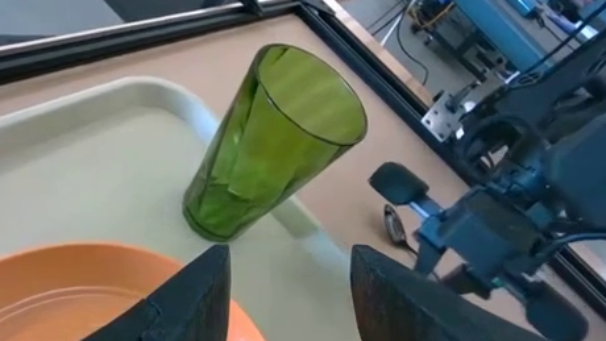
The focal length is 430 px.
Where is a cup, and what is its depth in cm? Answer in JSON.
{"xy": [279, 124], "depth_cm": 25.6}
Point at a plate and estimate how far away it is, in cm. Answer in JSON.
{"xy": [45, 295], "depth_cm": 27.4}
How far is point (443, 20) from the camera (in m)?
3.639
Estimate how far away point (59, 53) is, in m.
0.413
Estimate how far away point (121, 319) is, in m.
0.067
